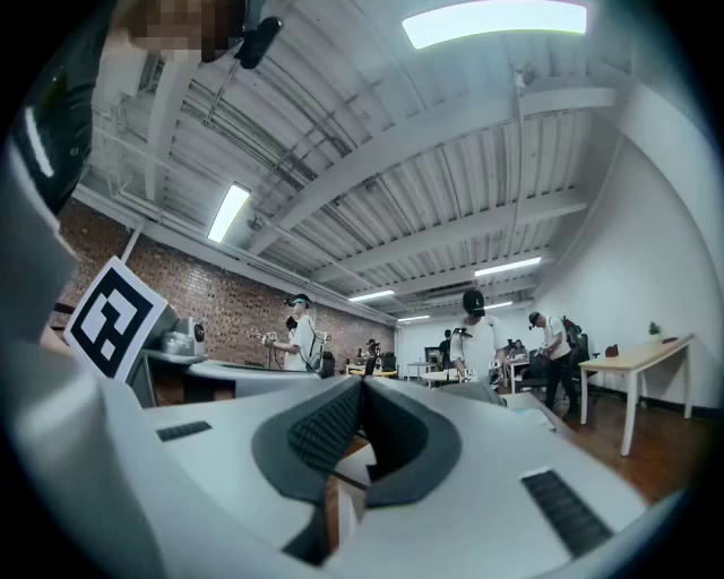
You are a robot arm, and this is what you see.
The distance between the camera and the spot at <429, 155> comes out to 1.5 metres.
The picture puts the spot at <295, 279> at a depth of 3.7 metres.
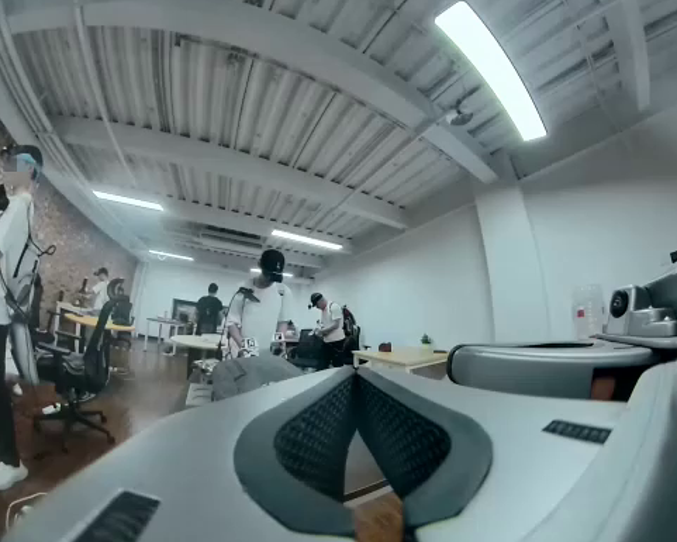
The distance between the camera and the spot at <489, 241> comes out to 2.0 metres.
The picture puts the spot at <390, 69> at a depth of 1.3 metres.
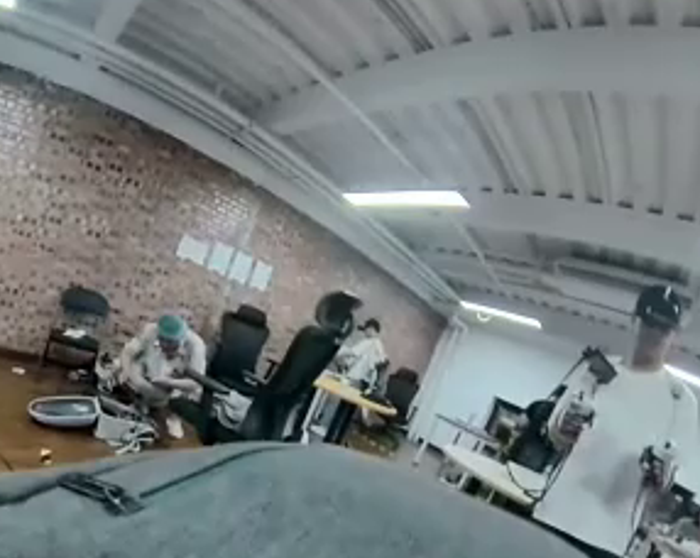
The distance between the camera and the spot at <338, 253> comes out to 5.0 metres.
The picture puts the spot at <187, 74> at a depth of 3.2 metres.
